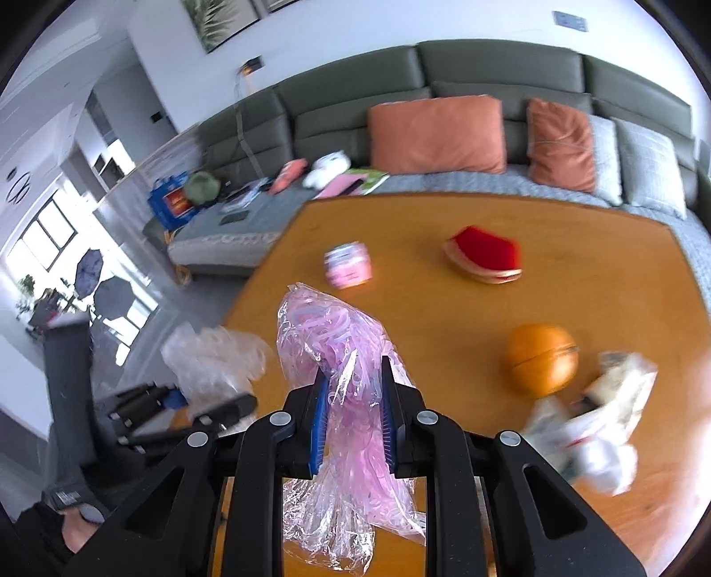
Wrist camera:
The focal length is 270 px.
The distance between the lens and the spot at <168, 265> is 160.5 cm.
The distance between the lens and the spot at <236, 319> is 37.6 cm.
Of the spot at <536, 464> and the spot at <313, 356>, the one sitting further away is the spot at <313, 356>.
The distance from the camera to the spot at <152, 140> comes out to 218.1 cm.
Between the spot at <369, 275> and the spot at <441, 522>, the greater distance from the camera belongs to the spot at <369, 275>.
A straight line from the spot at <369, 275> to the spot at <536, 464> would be 30.4 cm long.
